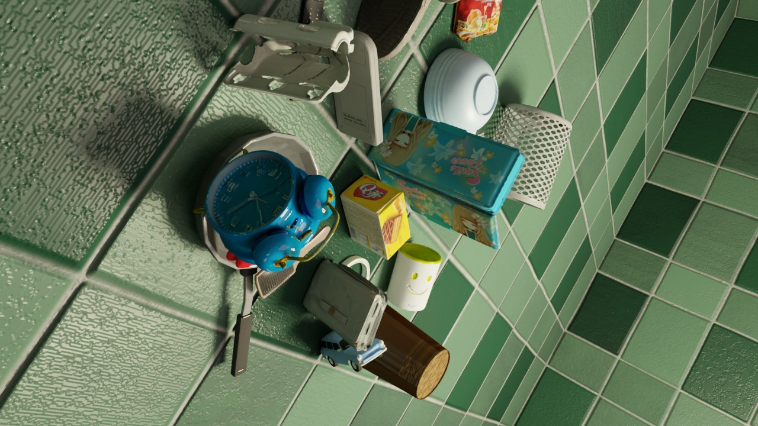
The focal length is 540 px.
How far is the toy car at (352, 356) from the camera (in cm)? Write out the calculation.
Opposite edges: (320, 340), (386, 350)
True size parallel to the image plane ≈ 11.0 cm
Apparent size = √((386 − 320)² + (350 − 340)²) = 67 px
Depth = focal length × true size / apparent size = 540 × 11.0 / 67 = 88.7 cm
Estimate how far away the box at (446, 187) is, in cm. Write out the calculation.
Opposite edges: (369, 152), (505, 200)
True size parallel to the image plane ≈ 21.6 cm
Apparent size = √((505 − 369)² + (200 − 152)²) = 144 px
Depth = focal length × true size / apparent size = 540 × 21.6 / 144 = 81.0 cm
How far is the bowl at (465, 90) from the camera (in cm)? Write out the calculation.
Opposite edges: (473, 53), (449, 125)
True size parallel to the image plane ≈ 12.7 cm
Apparent size = √((473 − 449)² + (125 − 53)²) = 76 px
Depth = focal length × true size / apparent size = 540 × 12.7 / 76 = 90.2 cm
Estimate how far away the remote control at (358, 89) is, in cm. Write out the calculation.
Opposite edges: (355, 30), (360, 141)
True size parallel to the image plane ≈ 14.5 cm
Apparent size = √((360 − 355)² + (141 − 30)²) = 111 px
Depth = focal length × true size / apparent size = 540 × 14.5 / 111 = 70.5 cm
